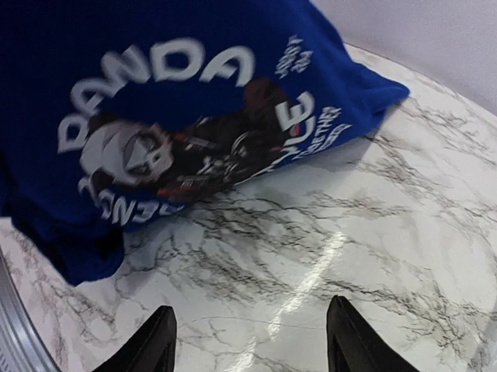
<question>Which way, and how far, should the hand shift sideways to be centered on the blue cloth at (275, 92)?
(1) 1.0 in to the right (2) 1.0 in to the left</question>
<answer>1</answer>
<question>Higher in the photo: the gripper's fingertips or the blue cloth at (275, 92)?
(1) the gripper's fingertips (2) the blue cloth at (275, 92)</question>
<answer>2</answer>
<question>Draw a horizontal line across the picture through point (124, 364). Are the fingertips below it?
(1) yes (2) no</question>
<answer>2</answer>
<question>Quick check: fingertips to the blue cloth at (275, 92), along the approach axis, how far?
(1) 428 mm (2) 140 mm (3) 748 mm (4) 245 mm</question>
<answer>2</answer>
